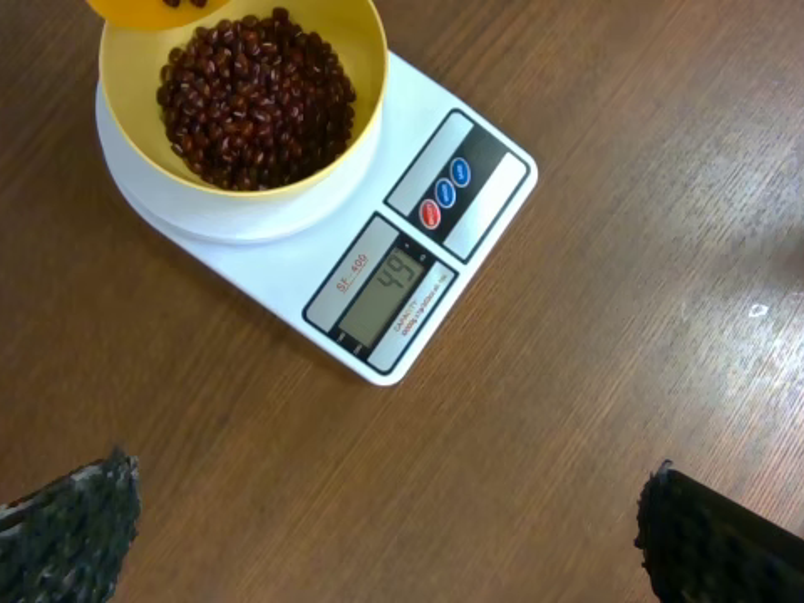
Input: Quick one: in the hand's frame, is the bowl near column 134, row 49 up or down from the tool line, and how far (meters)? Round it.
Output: The up/down offset of the bowl near column 134, row 49 from the tool axis, in gripper coordinates, is 0.07 meters up.
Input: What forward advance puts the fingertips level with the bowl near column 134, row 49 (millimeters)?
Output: Along the gripper's pointing direction, the bowl near column 134, row 49 lies ahead of the fingertips by 194 millimeters.
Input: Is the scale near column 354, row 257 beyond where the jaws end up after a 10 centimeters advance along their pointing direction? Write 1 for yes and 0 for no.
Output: 1
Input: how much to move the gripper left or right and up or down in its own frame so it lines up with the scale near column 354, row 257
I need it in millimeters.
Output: To line the gripper up with the scale near column 354, row 257 in its own frame, it should move 22 millimeters to the left and 31 millimeters down.
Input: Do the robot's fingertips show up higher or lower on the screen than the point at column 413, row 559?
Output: The robot's fingertips are higher in the image.
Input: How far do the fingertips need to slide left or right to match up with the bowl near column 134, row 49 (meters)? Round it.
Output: The left/right gap between the gripper fingers and the bowl near column 134, row 49 measures 0.12 meters to the left.
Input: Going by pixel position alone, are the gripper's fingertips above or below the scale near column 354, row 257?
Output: The gripper's fingertips appear below the scale near column 354, row 257 in the image.
